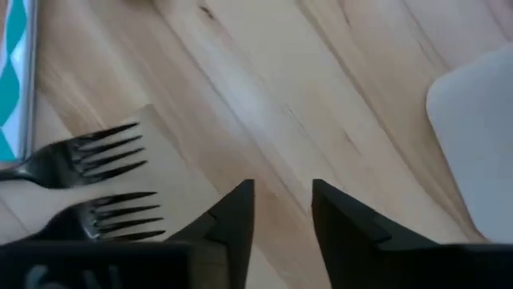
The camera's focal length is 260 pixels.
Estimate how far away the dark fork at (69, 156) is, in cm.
13.9
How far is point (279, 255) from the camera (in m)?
0.152
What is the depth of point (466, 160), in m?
0.171
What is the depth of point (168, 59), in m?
0.151
